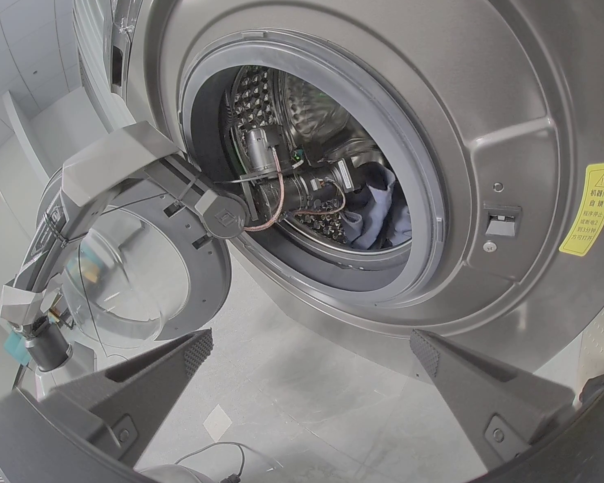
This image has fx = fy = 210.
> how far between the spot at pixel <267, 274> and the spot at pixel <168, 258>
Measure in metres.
0.198 m
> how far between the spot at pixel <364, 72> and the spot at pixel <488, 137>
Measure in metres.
0.066 m
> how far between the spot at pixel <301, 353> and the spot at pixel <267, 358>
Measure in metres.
0.115 m
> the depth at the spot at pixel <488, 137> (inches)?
2.7 in
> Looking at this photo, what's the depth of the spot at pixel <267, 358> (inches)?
24.0 in
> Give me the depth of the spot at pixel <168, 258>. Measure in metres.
0.363 m
